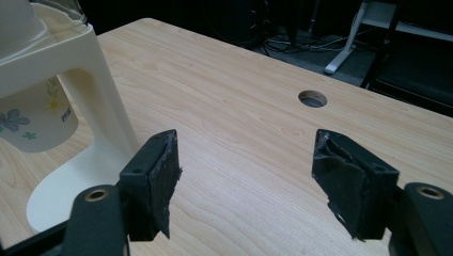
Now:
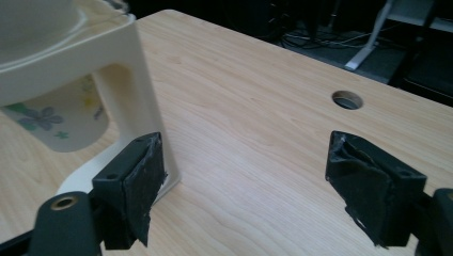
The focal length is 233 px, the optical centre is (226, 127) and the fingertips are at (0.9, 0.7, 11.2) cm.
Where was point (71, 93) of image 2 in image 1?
[36, 96]
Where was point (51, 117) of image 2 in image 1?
[17, 119]
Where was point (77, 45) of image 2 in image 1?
[39, 51]
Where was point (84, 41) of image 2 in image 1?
[46, 47]
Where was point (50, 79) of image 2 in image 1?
[12, 82]
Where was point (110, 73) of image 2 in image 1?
[75, 77]
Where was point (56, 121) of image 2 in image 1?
[22, 122]
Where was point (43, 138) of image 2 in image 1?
[11, 139]
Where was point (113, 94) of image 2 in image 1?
[82, 98]
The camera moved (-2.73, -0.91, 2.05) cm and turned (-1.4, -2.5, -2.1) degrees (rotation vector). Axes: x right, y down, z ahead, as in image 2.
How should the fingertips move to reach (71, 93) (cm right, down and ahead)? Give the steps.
In image 1: (36, 96)
Lens distortion: small
Corrected for the turn = (36, 96) rotated by (1.4, 2.5, 2.1) degrees = (53, 85)
Parallax in x = 53 - 71 = -18 px
Pixels from centre = 53 - 226 = -173 px
Depth = (focal length × move right - pixels from centre × move ahead) / parallax = (233 × (-2.73) - (-173) × 2.05) / (-18) = (-636.09 - (-354.65)) / (-18) = -281.44 / (-18) = 15.6 cm
Right of the camera = (x - centre x) × depth / focal length = (71 - 226) × 15.6 / 233 = -10.4 cm
Down from the camera = (y - centre y) × depth / focal length = (93 - 127) × 15.6 / 233 = -2.3 cm
Offset = (right, down, depth) - fingertips = (-10.4, -2.3, 15.6) - (0.9, 0.7, 11.2) = (-11.3, -3.0, 4.4) cm
Between the fingers? no
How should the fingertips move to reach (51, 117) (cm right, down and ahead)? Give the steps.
In image 1: (17, 119)
Lens distortion: small
Corrected for the turn = (17, 119) rotated by (1.4, 2.5, 2.1) degrees = (35, 106)
Parallax in x = 35 - 51 = -16 px
Pixels from centre = 35 - 226 = -191 px
Depth = (focal length × move right - pixels from centre × move ahead) / parallax = (233 × (-2.73) - (-191) × 2.05) / (-16) = (-636.09 - (-391.55)) / (-16) = -244.54 / (-16) = 15.3 cm
Right of the camera = (x - centre x) × depth / focal length = (51 - 226) × 15.3 / 233 = -11.5 cm
Down from the camera = (y - centre y) × depth / focal length = (117 - 127) × 15.3 / 233 = -0.7 cm
Offset = (right, down, depth) - fingertips = (-11.5, -0.7, 15.3) - (0.9, 0.7, 11.2) = (-12.4, -1.4, 4.1) cm
Between the fingers? no
